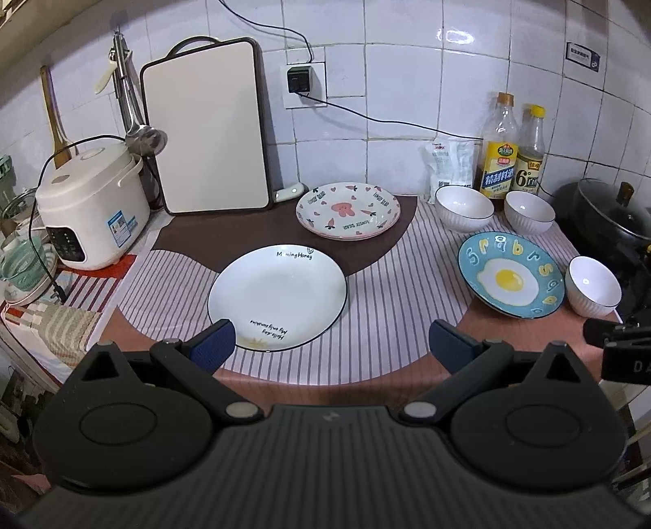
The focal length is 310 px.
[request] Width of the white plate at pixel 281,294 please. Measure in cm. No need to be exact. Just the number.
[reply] 20
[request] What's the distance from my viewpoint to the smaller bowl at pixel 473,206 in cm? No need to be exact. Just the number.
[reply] 56
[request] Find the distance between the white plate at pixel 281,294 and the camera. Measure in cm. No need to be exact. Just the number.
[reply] 45
